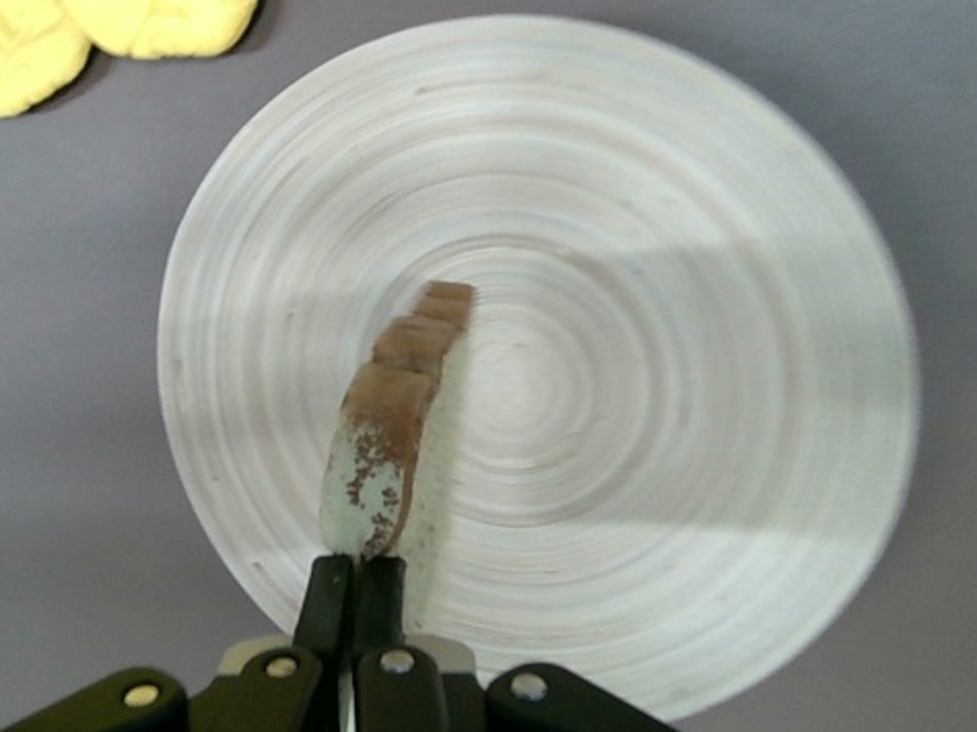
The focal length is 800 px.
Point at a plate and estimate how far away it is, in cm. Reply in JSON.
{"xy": [691, 388], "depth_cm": 31.8}
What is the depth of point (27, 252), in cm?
41.1
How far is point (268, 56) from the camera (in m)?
0.352
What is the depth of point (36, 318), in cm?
42.1
